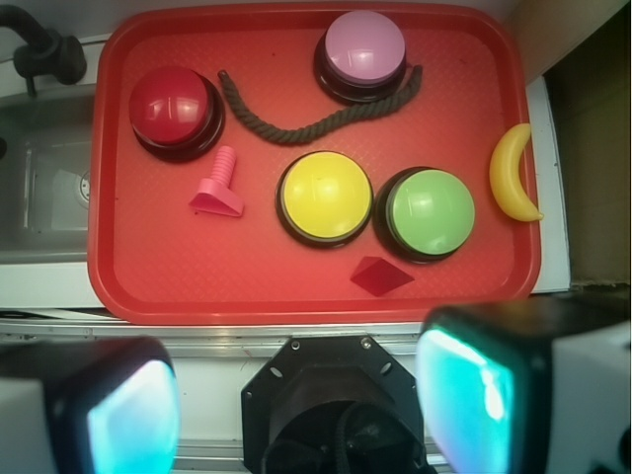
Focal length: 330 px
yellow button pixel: (325, 194)
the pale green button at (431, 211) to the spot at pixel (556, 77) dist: 0.23 m
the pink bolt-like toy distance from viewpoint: 0.27 m
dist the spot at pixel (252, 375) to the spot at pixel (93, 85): 0.32 m
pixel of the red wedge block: (381, 276)
